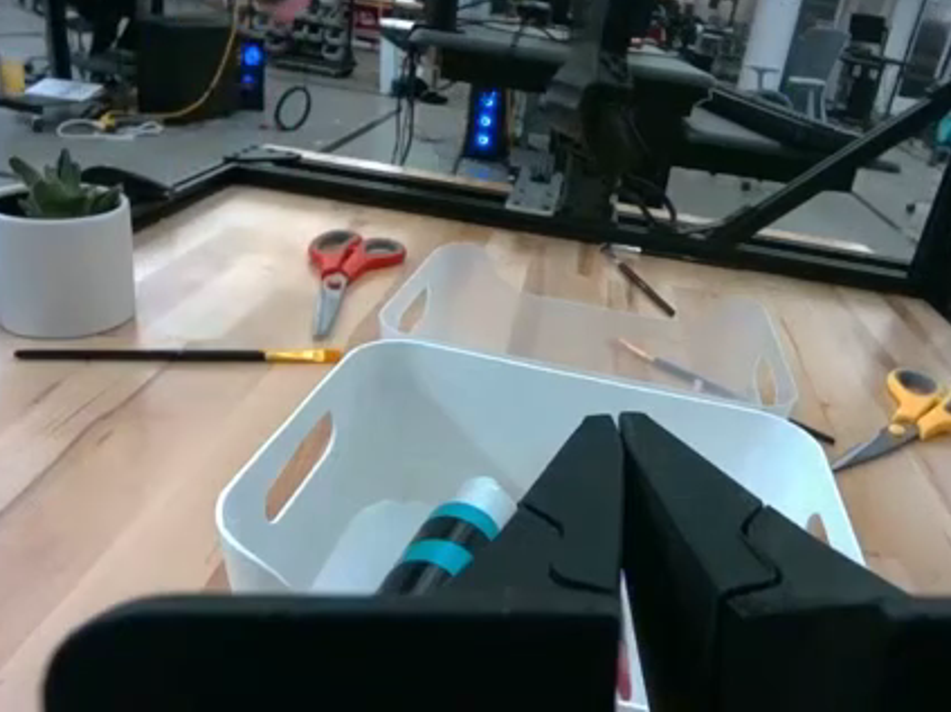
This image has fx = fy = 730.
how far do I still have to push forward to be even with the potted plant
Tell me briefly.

About 311 millimetres, forward only.

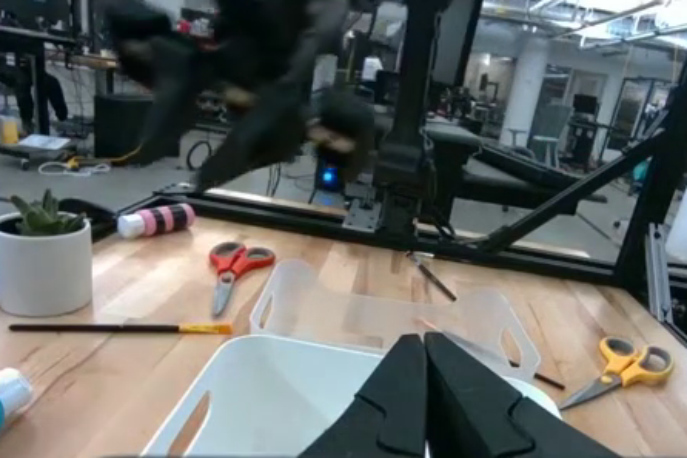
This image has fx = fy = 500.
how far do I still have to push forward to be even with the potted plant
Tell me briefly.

About 295 millimetres, forward only.

